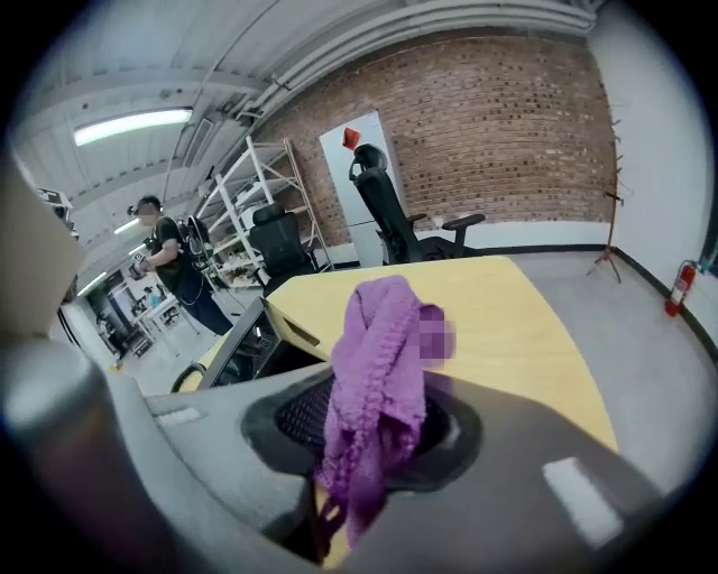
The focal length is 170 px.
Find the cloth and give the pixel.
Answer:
(376,377)

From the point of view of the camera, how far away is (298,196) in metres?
2.144

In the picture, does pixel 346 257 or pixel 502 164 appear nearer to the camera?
pixel 502 164

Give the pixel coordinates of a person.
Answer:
[164, 264]

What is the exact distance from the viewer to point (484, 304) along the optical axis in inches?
8.09

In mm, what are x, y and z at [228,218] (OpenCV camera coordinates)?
(-2688, -1313, 2707)

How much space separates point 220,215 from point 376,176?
4382 mm

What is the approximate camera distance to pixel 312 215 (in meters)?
2.168

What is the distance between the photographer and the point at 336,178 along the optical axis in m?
1.283

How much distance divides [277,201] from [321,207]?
800 mm

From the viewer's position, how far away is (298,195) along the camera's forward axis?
2.133 meters

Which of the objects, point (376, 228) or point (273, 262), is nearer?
point (376, 228)

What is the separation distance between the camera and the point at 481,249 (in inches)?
65.25

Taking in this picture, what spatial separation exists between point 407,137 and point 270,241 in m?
1.738

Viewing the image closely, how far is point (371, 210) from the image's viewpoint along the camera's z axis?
1046mm

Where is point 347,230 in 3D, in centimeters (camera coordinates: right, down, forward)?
(-22.3, -73.0, 222.9)

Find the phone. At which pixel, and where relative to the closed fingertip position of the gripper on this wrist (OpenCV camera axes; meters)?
[242,345], offset (-0.105, 0.005, 0.026)

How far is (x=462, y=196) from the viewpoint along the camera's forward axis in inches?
57.74

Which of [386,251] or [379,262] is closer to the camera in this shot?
[386,251]

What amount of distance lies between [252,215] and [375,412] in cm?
193.0
